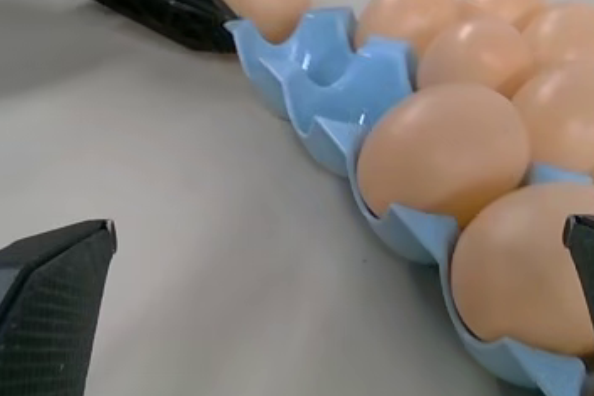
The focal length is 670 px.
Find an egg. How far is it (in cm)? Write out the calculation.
Position in the image: (448, 150)
Endpoints: (365, 142), (527, 161)
Size in pixels = sqrt((527 - 365)^2 + (161 - 142)^2) = 163 px
Real size: about 4.6 cm
Distance from the camera = focal length * real size / size in pixels = 670 * 4.6 / 163 = 18.9 cm
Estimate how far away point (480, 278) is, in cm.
15.8
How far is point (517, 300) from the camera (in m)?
0.154
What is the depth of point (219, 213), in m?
0.219
